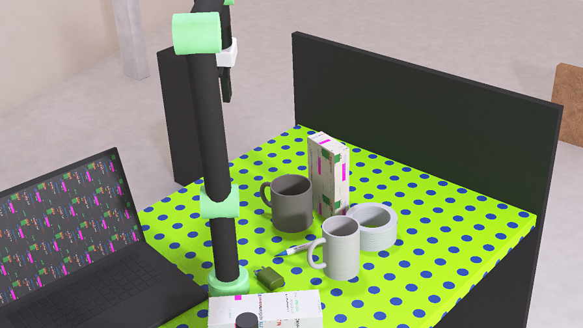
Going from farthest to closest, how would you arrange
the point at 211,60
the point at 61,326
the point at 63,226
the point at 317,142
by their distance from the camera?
the point at 317,142
the point at 63,226
the point at 61,326
the point at 211,60

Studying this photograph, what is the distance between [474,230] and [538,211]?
0.486 feet

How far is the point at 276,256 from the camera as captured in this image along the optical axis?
142.0 cm

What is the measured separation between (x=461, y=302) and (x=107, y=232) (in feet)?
2.862

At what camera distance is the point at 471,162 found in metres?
1.566

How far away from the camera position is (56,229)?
1.340 m

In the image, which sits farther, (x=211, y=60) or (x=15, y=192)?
(x=15, y=192)

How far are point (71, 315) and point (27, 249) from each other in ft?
0.486

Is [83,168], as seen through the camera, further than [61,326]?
Yes

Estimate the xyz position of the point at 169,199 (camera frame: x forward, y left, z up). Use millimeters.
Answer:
(1612, 271, -79)

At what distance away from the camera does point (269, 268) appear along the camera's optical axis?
4.448 ft

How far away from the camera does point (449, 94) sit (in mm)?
1532

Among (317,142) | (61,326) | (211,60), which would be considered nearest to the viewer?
(211,60)

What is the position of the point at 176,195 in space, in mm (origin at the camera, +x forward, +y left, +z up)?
(1625, 258, -71)

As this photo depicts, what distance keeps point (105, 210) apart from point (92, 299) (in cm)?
17.8

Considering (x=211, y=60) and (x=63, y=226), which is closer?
(x=211, y=60)

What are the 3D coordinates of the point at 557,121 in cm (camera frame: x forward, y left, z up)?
(138.8, -50.9, 8.2)

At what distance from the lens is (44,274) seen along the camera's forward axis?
4.381ft

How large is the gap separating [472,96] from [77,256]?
84.9cm

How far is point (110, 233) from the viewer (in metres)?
1.409

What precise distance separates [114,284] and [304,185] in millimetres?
431

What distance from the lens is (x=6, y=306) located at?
1.299m

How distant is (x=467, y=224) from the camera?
58.55 inches
